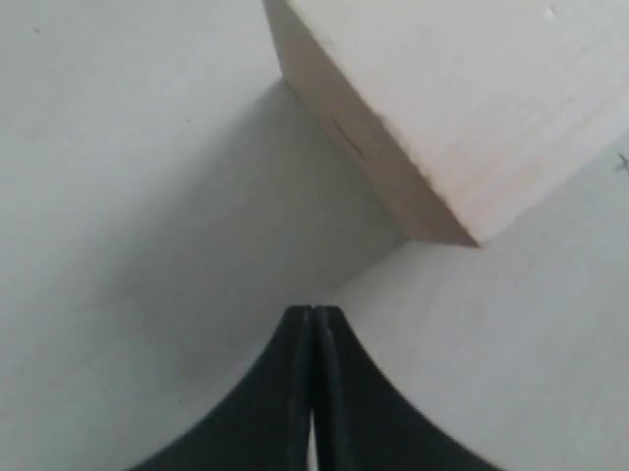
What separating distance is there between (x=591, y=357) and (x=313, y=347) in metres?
0.132

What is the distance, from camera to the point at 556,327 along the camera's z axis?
0.585 ft

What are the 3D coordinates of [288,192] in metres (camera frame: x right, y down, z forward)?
(-0.009, -0.008, 0.183)

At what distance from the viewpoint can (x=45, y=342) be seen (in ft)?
0.591

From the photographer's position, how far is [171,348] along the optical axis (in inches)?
7.07

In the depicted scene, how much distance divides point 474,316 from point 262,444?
0.133m

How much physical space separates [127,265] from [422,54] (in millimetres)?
133

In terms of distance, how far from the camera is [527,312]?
17.9cm

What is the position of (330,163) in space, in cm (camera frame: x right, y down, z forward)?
(0.7, -1.9, 18.3)

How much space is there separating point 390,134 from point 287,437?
2.47 inches

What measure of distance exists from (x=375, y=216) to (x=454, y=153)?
82mm

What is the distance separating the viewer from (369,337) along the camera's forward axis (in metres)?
0.179

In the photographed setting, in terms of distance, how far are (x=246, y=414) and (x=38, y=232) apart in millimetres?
147

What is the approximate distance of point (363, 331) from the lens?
0.179m

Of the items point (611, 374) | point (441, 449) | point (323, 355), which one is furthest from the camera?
point (611, 374)

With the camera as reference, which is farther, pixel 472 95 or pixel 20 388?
pixel 20 388

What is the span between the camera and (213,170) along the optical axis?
184mm

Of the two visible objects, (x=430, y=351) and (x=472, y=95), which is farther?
(x=430, y=351)

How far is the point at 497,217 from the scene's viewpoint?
0.100 meters

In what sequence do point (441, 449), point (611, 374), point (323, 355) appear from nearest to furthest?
1. point (441, 449)
2. point (323, 355)
3. point (611, 374)

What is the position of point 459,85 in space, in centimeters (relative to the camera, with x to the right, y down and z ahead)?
(3.1, -2.7, 10.2)

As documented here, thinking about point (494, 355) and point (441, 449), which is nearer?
point (441, 449)

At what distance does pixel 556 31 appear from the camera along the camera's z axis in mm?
102
